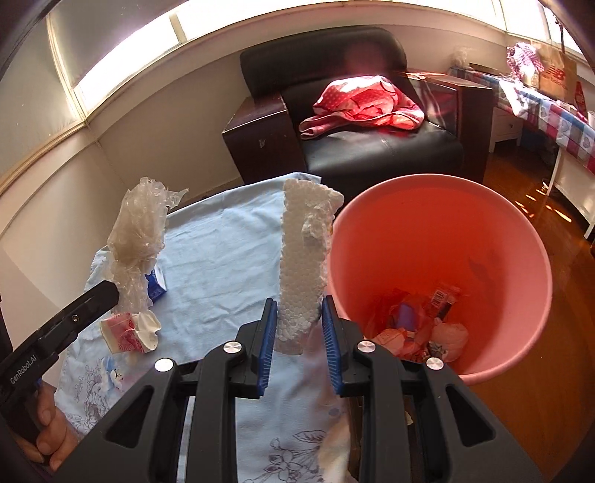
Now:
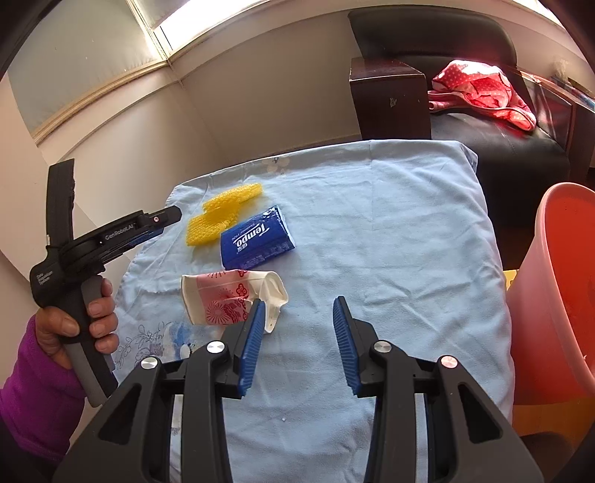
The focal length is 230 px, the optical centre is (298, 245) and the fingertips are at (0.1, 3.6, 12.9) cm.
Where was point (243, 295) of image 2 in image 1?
[132, 327]
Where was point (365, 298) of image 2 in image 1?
[203, 319]
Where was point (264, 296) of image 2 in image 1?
[143, 326]
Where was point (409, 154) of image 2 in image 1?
[252, 197]
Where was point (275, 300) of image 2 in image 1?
[152, 328]
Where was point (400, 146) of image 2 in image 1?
[244, 192]
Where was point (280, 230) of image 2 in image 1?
[153, 281]
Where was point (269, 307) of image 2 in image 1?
[148, 333]
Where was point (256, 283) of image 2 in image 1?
[135, 318]
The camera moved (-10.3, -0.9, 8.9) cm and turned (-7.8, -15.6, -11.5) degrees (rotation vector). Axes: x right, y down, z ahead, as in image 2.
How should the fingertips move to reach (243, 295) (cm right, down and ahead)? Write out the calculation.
Same point in image 1: (132, 327)
Lens distortion: too large to triangulate
Depth by eye ≈ 17.9 cm
Right of the camera ≈ -4.5 cm
Down from the camera ≈ 4.1 cm
From the fingertips = (right, down, depth) - fingertips = (-4.5, 4.1, 17.9) - (0.1, 3.6, 12.9) = (-4.6, 0.5, 5.0) cm
Would the fingertips close on that exact spot? no
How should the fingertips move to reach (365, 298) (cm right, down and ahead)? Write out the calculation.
Same point in image 1: (203, 319)
Lens distortion: too large to triangulate
Depth by eye ≈ 17.4 cm
Right of the camera ≈ 5.4 cm
Down from the camera ≈ 4.3 cm
From the fingertips = (right, down, depth) - fingertips = (5.4, 4.3, 17.4) - (0.1, 3.6, 12.9) = (5.3, 0.7, 4.5) cm
Would the fingertips close on that exact spot? no
